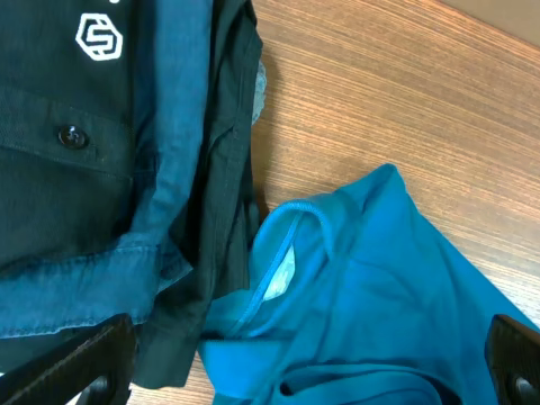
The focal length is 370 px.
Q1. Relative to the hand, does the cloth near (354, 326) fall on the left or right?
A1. Right

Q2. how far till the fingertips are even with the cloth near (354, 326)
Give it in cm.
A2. 15.2 centimeters

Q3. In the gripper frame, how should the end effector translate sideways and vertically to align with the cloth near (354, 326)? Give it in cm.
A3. 3.4 centimeters right; 14.9 centimeters down

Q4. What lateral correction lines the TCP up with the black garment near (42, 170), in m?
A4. 0.126 meters left

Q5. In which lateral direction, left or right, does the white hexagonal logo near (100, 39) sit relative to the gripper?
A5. Left

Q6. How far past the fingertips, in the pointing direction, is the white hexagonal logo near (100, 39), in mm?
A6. 135 millimeters

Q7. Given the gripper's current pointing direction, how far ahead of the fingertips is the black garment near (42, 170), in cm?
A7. 8.6 centimeters

